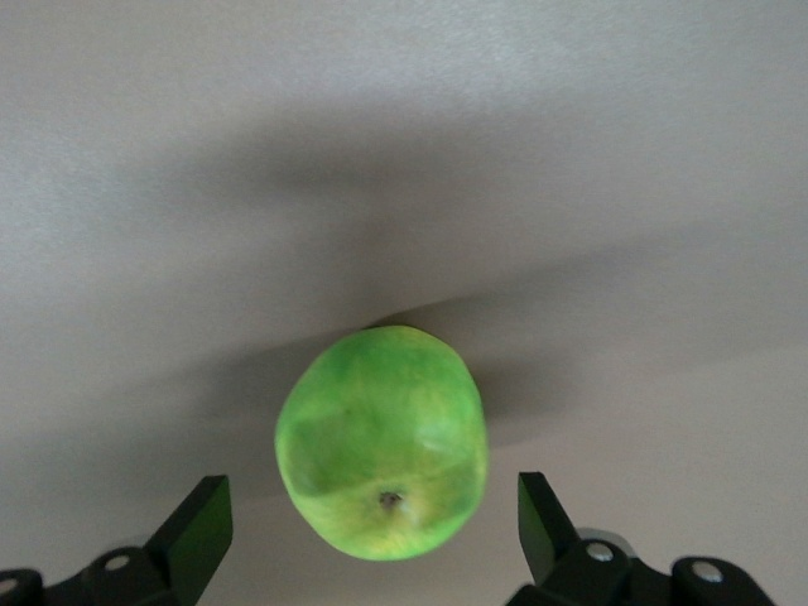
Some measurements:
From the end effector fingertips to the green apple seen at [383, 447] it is 1.5 cm.
